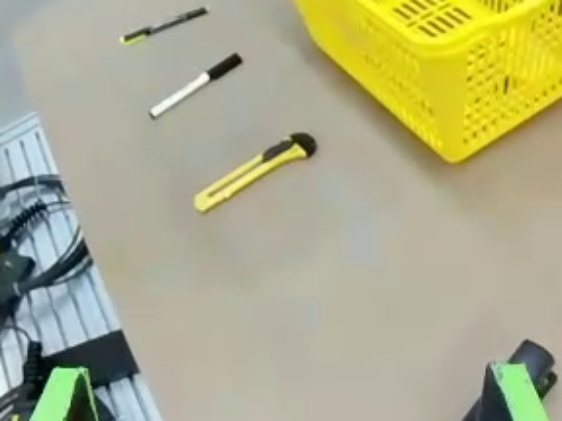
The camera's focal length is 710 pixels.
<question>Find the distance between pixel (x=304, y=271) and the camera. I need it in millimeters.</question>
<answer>The estimated depth of pixel (x=304, y=271) from the camera is 684 millimeters.</answer>
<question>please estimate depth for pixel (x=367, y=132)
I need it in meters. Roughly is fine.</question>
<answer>The depth of pixel (x=367, y=132) is 0.76 meters.</answer>
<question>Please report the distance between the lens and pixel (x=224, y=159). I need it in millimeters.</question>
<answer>The range from the camera to pixel (x=224, y=159) is 820 millimeters.</answer>
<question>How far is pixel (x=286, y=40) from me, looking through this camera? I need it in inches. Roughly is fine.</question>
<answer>In camera coordinates, pixel (x=286, y=40) has a depth of 36 inches.</answer>
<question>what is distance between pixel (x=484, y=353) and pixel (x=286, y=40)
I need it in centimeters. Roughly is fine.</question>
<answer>The straight-line distance between pixel (x=484, y=353) and pixel (x=286, y=40) is 51 centimeters.</answer>
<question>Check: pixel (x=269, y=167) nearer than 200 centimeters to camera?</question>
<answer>yes</answer>
